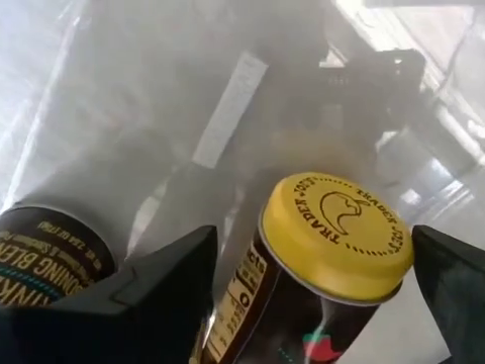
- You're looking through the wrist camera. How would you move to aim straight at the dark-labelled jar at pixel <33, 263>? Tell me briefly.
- Shift 4.0 inches left and 0.4 inches down.
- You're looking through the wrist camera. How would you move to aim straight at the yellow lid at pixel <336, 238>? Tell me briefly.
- Shift 0.1 inches right and 0.4 inches up.
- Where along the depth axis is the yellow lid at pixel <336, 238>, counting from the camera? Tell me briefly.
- Depth: 3.5 inches.
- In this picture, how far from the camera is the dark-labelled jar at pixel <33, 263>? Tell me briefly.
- I'd say 4.6 inches.
